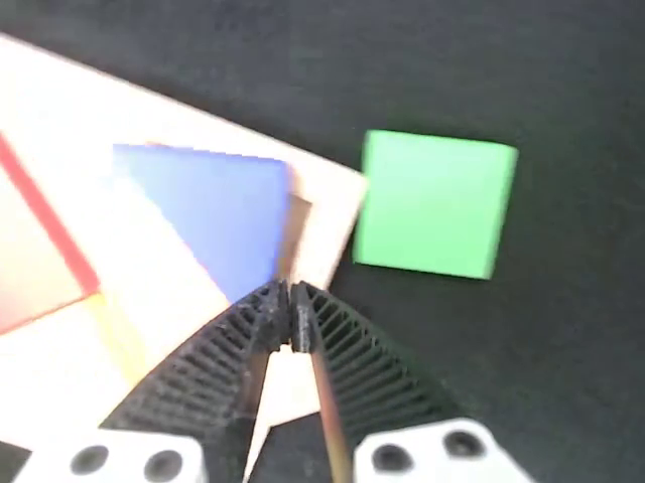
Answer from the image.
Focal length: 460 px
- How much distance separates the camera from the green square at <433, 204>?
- Around 12.0cm.
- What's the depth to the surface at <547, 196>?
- Around 13.0cm.
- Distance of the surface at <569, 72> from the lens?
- Around 12.1cm.
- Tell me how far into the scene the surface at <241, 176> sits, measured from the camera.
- Around 11.8cm.
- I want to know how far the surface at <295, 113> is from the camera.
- Around 12.4cm.
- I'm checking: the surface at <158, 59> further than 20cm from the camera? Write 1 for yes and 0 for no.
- 0
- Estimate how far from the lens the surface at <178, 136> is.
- Around 12.1cm.
